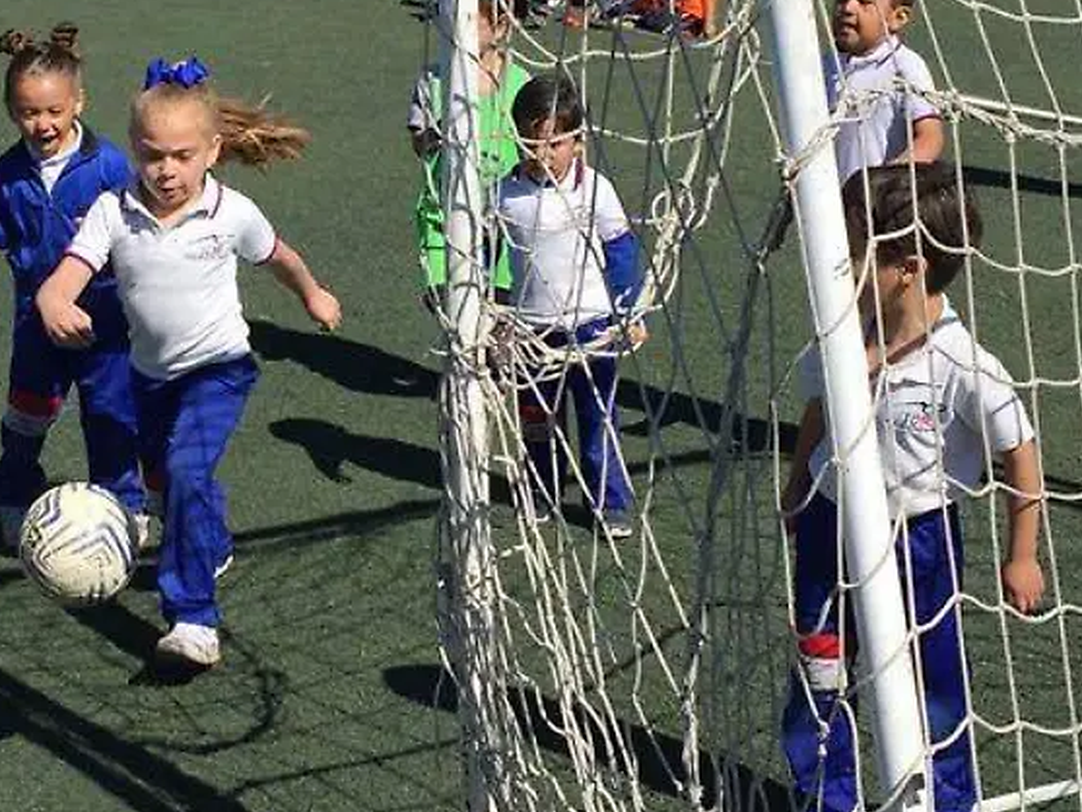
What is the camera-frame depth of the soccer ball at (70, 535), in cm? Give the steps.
Edge pixels: (77, 481), (77, 605)
Physical span across the line of sight ~ 32.3 cm
Span in pixels = 605 - 481 = 124 px
Focal length ~ 2400 px
Distance = focal length * physical span / span in pixels = 2400 * 32.3 / 124 = 625.2 cm
